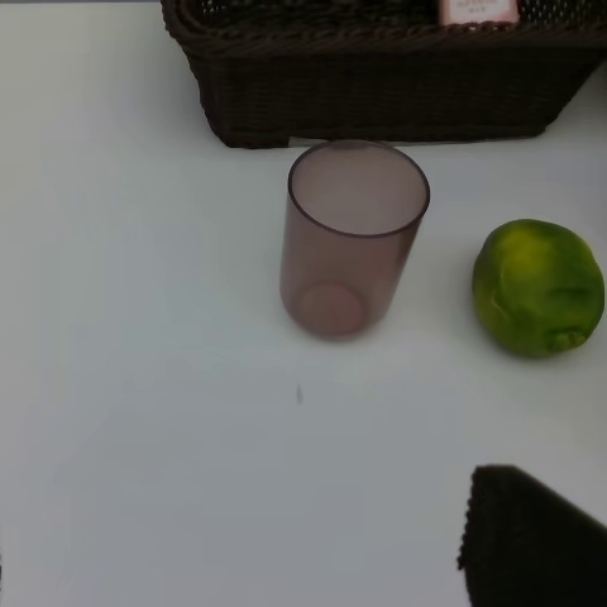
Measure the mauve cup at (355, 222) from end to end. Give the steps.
Real size: about 10.6 cm
Opposite edges: (347, 336), (362, 142)
Size in the image = sqrt((362 - 347)^2 + (336 - 142)^2) = 195 px
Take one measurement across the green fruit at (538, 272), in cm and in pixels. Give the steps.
Real size: about 7.5 cm
Opposite edges: (538, 221), (538, 357)
Size in the image = 357 - 221 = 136 px
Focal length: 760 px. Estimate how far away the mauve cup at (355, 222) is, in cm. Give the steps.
Distance = focal length * real size / size in the image = 760 * 10.6 / 195 = 41.3 cm
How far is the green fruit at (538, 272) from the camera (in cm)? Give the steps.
Distance = focal length * real size / size in the image = 760 * 7.5 / 136 = 41.9 cm
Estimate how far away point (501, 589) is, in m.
0.109
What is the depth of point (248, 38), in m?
0.445
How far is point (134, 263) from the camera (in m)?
0.472
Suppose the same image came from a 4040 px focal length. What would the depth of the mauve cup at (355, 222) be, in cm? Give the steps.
Distance = focal length * real size / size in the image = 4040 * 10.6 / 195 = 219.6 cm
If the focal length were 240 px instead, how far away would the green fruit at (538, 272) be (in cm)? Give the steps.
Distance = focal length * real size / size in the image = 240 * 7.5 / 136 = 13.2 cm
